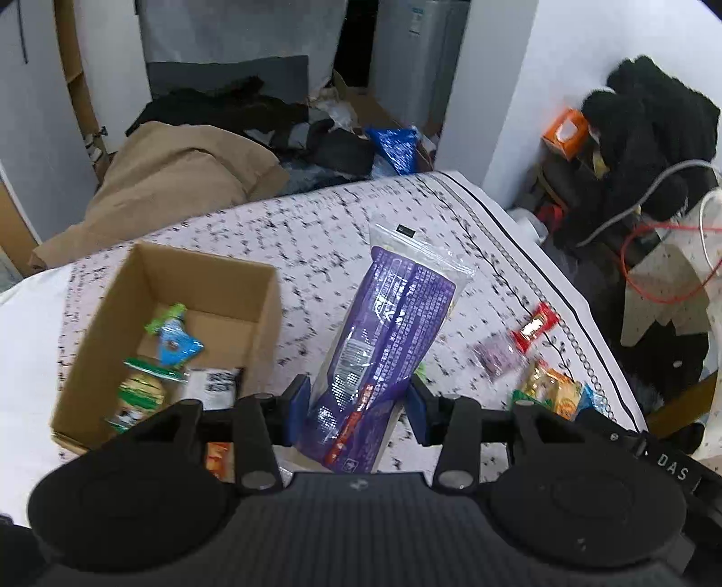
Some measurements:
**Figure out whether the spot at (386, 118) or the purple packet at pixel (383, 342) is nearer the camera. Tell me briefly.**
The purple packet at pixel (383, 342).

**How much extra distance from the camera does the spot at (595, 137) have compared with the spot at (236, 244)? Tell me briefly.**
Around 20 centimeters, I think.

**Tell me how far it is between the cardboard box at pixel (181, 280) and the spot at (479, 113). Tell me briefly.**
roughly 84 centimeters

